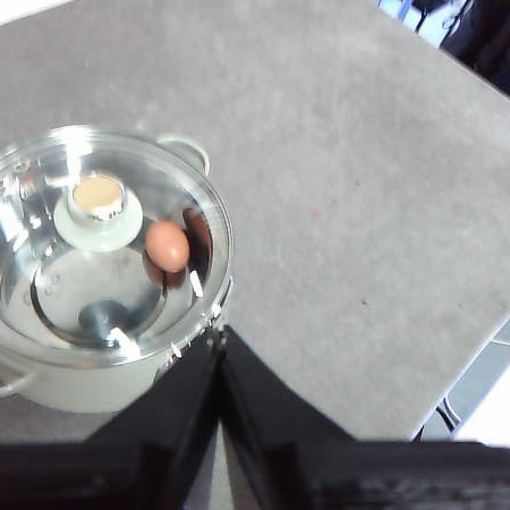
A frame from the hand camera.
> Viewing this image upside down (turned, not mirrored), which side of the egg at (168, 246) is the lid at (54, 277) on, left or right?
right
> If a divider is placed between the lid at (54, 277) and the egg at (168, 246), on which side of it in the image does the egg at (168, 246) end up, left or right?
right
> If told to leave out the wider object, which of the lid at (54, 277) or the egg at (168, 246) would you keep?
the egg
